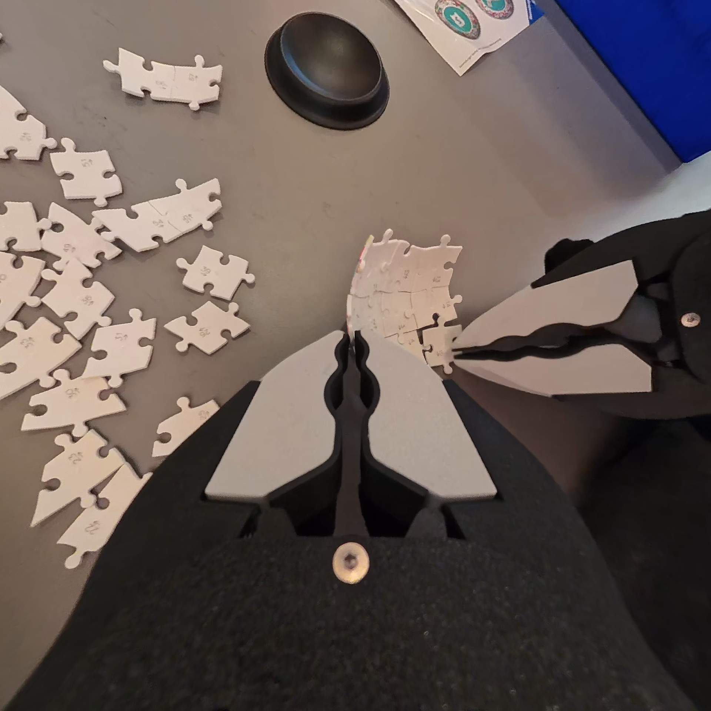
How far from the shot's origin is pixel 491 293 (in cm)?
22.3

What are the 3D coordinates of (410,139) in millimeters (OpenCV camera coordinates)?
(42, -166, 229)

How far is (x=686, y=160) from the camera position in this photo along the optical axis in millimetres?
307

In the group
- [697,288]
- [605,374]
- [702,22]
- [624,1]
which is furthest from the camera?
[624,1]

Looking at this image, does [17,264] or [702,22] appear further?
[702,22]

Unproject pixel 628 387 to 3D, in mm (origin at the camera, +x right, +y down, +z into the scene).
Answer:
(133, 16, 145)

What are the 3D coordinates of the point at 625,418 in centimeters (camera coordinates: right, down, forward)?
(21.2, 4.9, 23.4)

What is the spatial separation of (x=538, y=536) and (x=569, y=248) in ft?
0.55

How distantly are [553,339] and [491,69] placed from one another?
25.6 centimetres

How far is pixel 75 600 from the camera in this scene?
0.14m

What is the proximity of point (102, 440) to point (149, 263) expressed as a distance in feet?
0.32

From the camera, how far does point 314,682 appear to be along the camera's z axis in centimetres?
3.8

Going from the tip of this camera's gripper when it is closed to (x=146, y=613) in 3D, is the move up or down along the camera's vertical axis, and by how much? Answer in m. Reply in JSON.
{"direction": "down", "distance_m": 0.047}

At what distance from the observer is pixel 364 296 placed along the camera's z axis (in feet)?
0.53

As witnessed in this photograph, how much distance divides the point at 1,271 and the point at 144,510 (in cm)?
17.5

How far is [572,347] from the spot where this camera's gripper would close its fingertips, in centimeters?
11.6

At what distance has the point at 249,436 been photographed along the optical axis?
0.08m

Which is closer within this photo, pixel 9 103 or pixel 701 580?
pixel 701 580

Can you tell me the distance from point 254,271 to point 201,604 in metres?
0.17

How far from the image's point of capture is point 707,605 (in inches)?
5.27

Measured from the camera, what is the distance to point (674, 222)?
0.13 metres

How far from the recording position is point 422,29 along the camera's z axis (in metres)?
0.25

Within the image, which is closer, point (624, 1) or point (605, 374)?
point (605, 374)

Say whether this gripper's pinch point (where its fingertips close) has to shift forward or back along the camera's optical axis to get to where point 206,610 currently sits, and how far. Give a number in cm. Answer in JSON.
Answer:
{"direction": "back", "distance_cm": 9.9}

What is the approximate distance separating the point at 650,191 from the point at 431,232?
251 millimetres

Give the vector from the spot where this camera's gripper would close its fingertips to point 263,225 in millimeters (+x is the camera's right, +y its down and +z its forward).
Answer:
(-57, -72, 45)

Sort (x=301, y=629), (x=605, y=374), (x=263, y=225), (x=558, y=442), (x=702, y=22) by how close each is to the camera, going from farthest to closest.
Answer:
(x=702, y=22), (x=558, y=442), (x=263, y=225), (x=605, y=374), (x=301, y=629)
